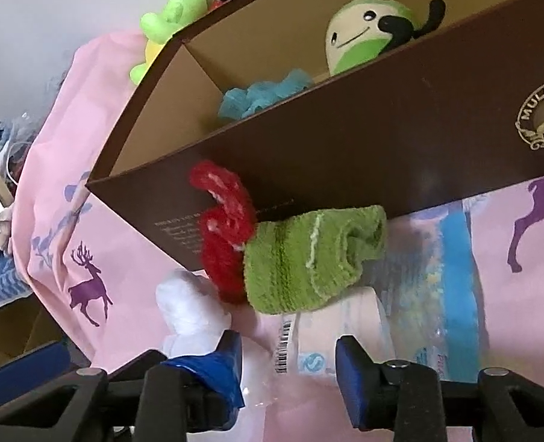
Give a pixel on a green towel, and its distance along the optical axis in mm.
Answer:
(311, 262), 200 mm

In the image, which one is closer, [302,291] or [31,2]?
[302,291]

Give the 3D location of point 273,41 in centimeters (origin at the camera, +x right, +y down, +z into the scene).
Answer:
(0.0, -15.9, 37.6)

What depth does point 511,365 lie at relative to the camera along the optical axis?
162mm

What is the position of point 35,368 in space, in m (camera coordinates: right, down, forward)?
(-0.113, 0.069, 0.184)

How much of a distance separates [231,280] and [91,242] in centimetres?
32.1

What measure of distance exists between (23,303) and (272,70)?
1.00 metres

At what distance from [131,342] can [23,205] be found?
455 millimetres

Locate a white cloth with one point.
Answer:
(190, 307)

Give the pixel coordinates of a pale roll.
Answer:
(342, 333)

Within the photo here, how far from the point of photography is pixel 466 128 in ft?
0.61

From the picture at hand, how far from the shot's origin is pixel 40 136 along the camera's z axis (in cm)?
70.5

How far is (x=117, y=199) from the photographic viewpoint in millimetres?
264

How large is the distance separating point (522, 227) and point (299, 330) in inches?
4.80

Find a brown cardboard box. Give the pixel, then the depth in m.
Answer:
(414,129), 0.190 m

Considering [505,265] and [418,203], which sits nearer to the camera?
[505,265]

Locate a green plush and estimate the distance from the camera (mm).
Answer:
(366, 33), 267 mm

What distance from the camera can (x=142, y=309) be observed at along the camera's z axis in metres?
0.34

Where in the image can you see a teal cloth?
(264,97)

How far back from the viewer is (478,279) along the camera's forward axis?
19.7 cm

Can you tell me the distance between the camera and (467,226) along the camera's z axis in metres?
0.22

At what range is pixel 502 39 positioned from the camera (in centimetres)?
14.9

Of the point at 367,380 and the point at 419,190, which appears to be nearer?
the point at 367,380
